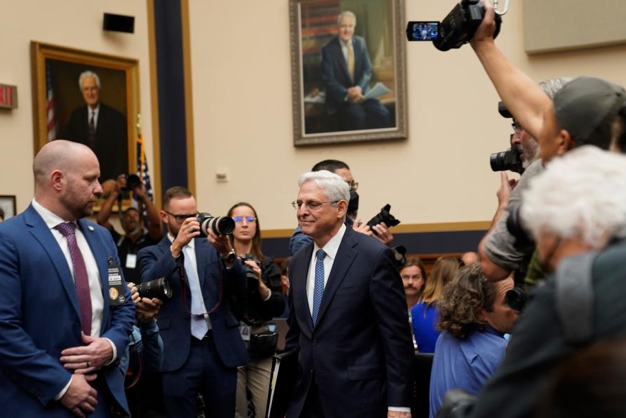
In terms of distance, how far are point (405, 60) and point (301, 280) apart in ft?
15.8

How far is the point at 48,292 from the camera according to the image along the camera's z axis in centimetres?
295

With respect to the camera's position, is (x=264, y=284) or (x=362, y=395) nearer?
(x=362, y=395)

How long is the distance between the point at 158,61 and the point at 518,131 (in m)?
6.60

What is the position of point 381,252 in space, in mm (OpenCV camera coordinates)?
(294, 189, 3489)

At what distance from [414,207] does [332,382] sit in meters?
4.81

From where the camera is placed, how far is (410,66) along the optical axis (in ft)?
26.2

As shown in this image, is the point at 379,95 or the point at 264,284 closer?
the point at 264,284

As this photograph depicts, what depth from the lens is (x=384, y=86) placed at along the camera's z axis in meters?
8.03

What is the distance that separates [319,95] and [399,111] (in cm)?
86

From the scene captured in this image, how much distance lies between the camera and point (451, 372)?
2.99 meters

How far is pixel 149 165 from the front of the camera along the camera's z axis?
335 inches

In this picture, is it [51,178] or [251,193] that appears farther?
[251,193]

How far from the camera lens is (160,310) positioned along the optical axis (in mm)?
4379

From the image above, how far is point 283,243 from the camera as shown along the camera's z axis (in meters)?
8.36

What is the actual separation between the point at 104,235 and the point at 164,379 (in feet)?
4.05

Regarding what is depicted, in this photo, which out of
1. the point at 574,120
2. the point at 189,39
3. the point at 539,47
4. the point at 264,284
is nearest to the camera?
the point at 574,120

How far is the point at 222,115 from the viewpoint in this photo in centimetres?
863

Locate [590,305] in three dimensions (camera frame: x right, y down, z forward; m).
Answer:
(0.41, 0.14, 1.20)

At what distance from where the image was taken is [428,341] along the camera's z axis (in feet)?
14.6

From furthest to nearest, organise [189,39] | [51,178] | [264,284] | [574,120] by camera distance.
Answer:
1. [189,39]
2. [264,284]
3. [51,178]
4. [574,120]

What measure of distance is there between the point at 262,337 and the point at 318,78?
395 cm

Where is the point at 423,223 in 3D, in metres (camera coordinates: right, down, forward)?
(1.09, 0.14, 7.97)
